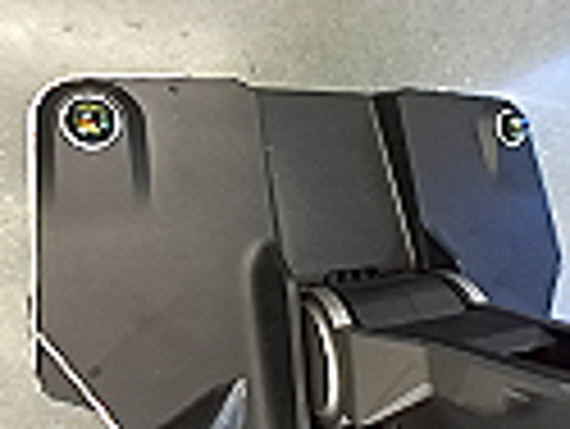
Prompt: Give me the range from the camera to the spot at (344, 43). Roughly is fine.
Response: 86 centimetres, roughly.

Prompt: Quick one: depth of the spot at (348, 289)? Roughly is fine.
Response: I'd say 39 centimetres.

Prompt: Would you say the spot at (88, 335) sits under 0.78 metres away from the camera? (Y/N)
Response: Y

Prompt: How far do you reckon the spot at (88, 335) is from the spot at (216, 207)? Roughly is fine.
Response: Roughly 17 centimetres in a straight line.

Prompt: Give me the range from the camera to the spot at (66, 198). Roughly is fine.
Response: The depth is 40 centimetres.

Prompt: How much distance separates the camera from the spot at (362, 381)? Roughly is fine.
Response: Close to 33 centimetres.

